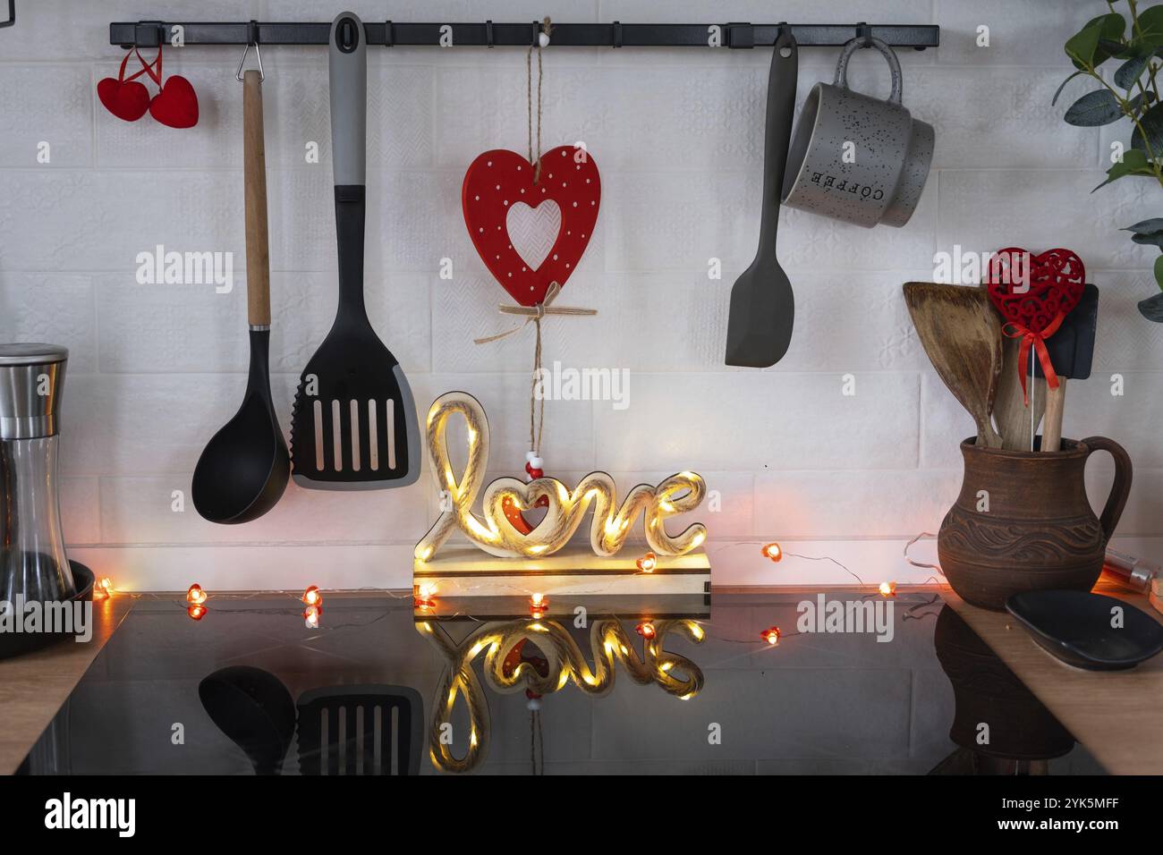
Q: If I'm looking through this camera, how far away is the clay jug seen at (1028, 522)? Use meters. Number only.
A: 1.18
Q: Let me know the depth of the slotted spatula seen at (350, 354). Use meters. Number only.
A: 1.22
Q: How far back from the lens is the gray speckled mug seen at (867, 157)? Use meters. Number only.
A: 1.19
